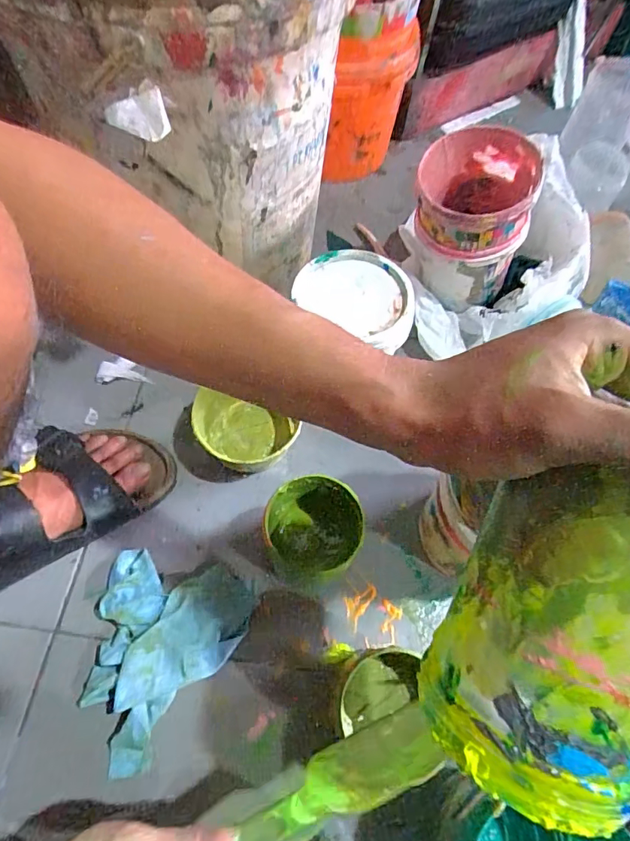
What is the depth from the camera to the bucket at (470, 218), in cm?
56.6
